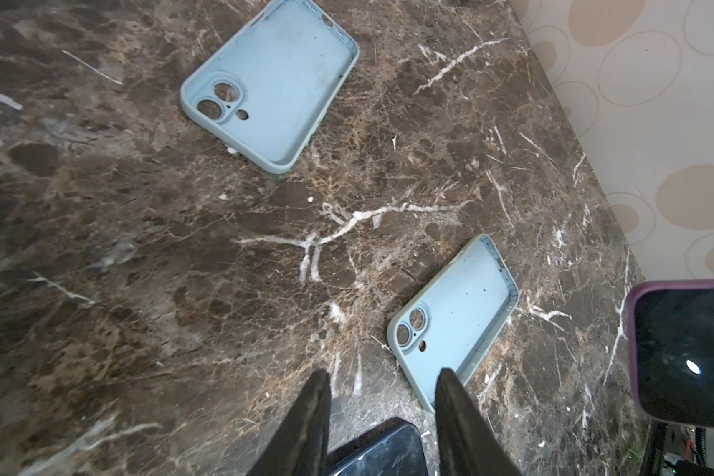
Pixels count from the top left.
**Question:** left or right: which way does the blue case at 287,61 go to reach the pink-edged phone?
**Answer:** right

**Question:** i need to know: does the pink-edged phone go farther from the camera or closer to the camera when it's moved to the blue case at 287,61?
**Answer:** farther

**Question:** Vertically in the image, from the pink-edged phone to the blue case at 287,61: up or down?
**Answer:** up

